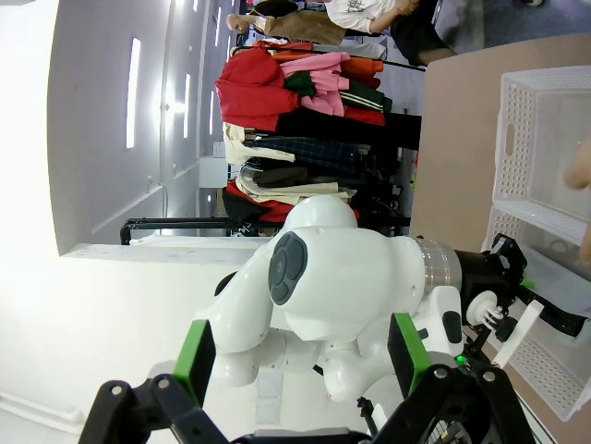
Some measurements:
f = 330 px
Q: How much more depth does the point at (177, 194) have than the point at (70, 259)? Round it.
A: 2.5 metres
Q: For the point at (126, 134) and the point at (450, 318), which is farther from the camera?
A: the point at (126, 134)
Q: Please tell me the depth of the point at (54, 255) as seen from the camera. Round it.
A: 1.7 metres
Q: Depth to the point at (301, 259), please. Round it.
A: 0.3 metres
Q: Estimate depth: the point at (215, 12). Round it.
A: 4.9 metres
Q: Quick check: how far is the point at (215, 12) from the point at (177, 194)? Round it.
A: 3.4 metres
